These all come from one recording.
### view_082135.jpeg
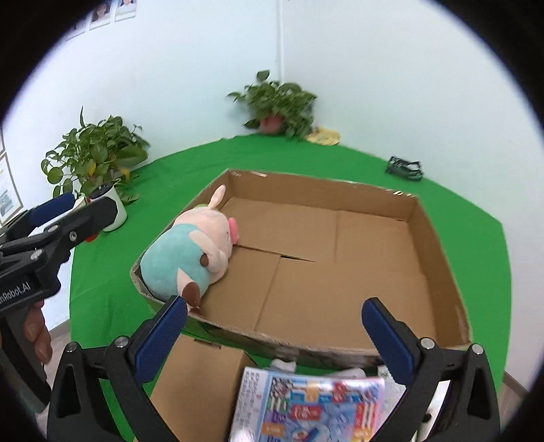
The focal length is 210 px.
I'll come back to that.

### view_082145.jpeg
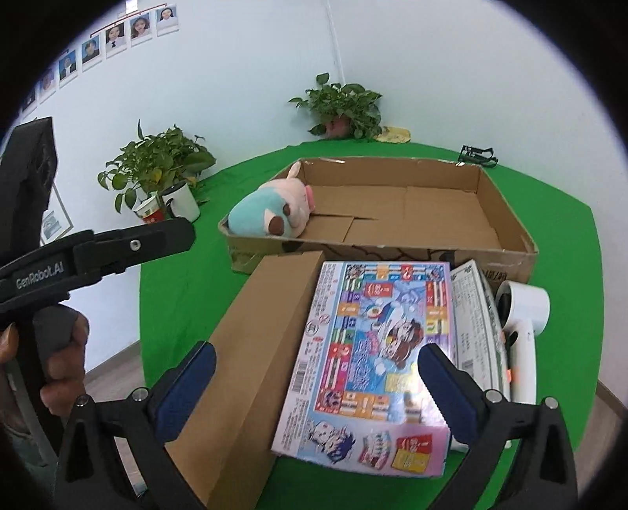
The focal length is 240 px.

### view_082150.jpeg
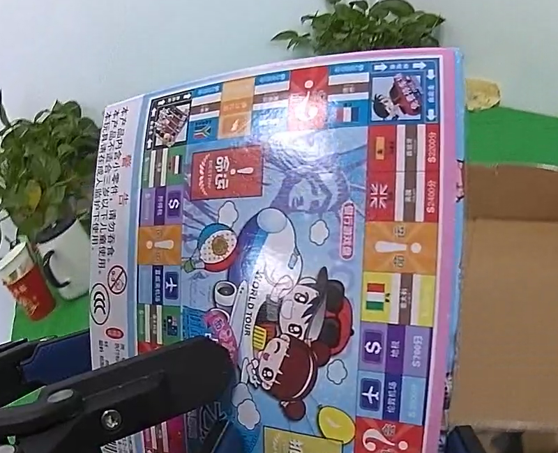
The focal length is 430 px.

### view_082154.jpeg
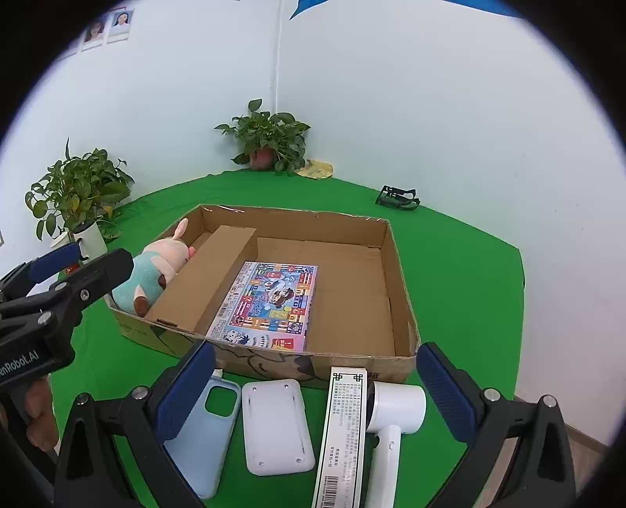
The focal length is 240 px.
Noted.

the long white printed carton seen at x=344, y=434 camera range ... 163 millimetres
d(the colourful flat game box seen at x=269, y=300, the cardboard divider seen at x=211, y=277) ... 90 millimetres
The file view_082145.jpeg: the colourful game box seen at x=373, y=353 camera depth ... 169 millimetres
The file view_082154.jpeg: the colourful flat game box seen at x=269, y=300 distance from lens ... 317 millimetres
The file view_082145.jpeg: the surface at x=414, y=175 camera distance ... 461 millimetres
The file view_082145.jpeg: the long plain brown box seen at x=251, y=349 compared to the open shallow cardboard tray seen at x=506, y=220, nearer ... the long plain brown box
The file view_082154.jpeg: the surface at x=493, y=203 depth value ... 678 millimetres
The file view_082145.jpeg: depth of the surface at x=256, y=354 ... 171 millimetres
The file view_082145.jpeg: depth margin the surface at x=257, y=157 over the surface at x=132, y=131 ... 463 millimetres
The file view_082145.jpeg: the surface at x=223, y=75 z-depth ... 860 millimetres
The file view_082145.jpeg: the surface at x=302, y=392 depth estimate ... 162 millimetres
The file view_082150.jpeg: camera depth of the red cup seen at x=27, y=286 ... 561 millimetres
